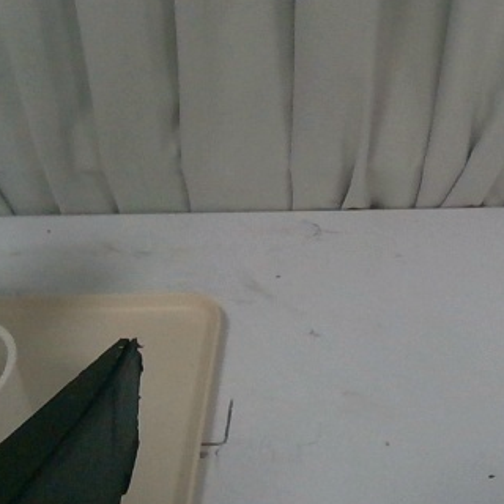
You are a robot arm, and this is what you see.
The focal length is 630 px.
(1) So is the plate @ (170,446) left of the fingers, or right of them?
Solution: The plate @ (170,446)? left.
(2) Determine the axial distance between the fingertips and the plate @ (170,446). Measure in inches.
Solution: 7.2 inches more.
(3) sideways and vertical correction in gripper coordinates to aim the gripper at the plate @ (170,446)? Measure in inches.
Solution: Shift 4.0 inches left and 10.1 inches down.
